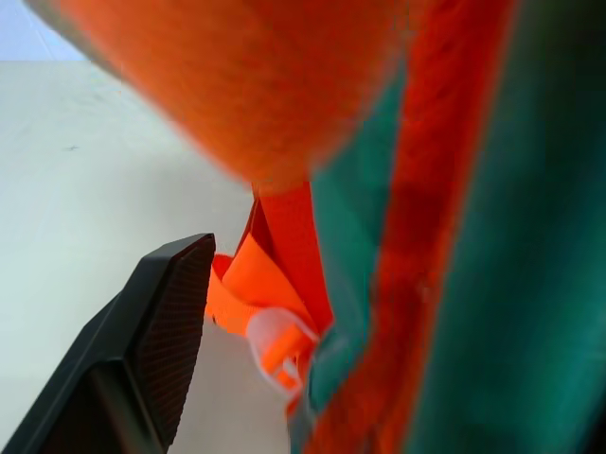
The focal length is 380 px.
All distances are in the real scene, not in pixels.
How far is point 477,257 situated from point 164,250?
66mm

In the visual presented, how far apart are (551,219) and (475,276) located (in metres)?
0.016

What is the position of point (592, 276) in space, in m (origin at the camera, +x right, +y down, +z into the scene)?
(0.048, 0.008, 0.060)

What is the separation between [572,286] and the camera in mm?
62

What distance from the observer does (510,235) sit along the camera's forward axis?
0.209 ft

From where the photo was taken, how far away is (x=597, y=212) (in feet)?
0.188

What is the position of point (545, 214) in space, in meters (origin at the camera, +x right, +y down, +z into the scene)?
(0.041, -0.002, 0.061)

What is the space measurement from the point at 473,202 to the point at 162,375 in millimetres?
65

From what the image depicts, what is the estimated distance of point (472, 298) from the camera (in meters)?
0.070

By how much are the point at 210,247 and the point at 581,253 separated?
3.14 inches

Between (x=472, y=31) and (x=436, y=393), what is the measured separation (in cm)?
7.0

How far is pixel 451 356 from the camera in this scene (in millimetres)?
74

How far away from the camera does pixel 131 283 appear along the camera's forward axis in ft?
0.241

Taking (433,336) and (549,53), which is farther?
(433,336)

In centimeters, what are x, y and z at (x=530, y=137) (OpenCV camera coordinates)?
(3.7, -1.4, 5.8)

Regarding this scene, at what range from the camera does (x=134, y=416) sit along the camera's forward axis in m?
0.062

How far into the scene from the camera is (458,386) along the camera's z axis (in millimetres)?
74

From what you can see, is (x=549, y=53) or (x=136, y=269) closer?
(x=549, y=53)

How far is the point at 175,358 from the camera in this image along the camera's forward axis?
7.4 centimetres
